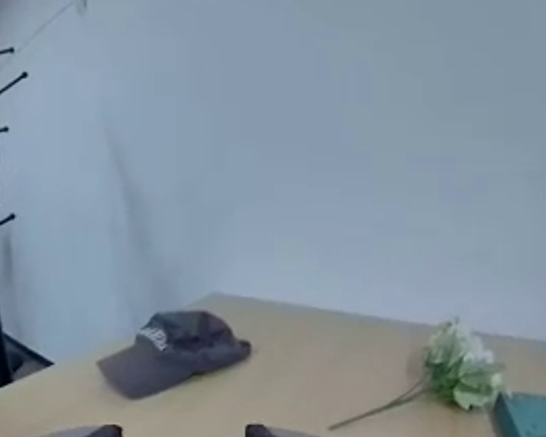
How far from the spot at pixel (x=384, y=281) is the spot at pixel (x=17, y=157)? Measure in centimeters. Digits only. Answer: 230.1
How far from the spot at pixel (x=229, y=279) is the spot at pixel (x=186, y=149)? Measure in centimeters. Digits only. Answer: 53.2
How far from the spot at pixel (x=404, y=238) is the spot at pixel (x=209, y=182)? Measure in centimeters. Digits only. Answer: 68.7
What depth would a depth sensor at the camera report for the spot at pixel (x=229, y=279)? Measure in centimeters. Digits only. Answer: 114.8
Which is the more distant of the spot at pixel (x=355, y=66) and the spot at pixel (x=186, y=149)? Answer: spot at pixel (x=186, y=149)
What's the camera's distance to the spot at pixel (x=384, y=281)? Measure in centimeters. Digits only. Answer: 96.4
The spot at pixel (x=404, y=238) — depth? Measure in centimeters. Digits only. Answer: 94.3
